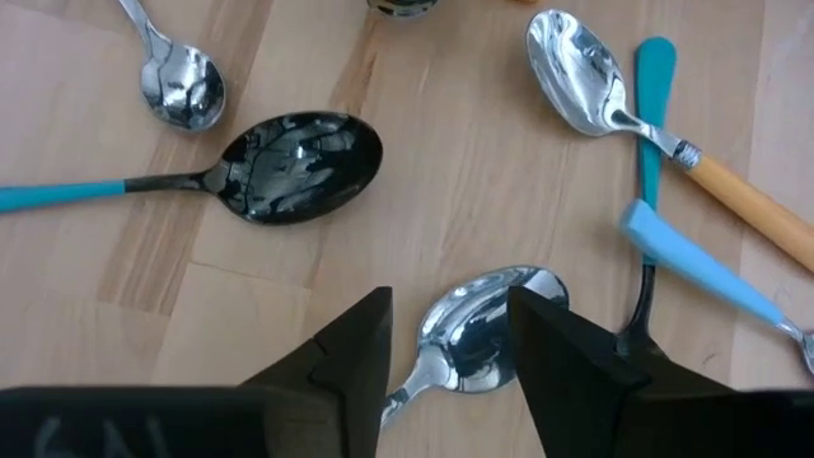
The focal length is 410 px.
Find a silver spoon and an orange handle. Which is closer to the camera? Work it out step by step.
Silver spoon: at (464, 364), depth ≈ 15.3 cm
Orange handle: at (753, 205), depth ≈ 18.6 cm
Depths: 15.3 < 18.6
Answer: silver spoon
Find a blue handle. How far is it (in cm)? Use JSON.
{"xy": [665, 246], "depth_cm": 16.5}
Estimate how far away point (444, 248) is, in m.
0.170
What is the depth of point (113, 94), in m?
0.159
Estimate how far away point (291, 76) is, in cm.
17.0
